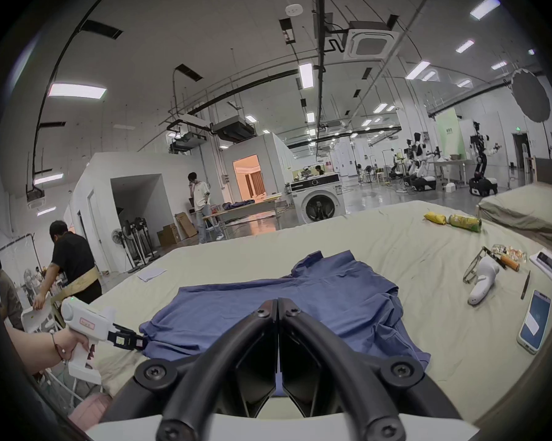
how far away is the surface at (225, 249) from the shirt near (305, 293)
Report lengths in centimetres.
Around 70.2 cm.
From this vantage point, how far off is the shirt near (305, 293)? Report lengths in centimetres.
Around 42.5 cm.
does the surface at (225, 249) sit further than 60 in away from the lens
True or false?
False.
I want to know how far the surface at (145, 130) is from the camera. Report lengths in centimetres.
Around 597.3 cm.
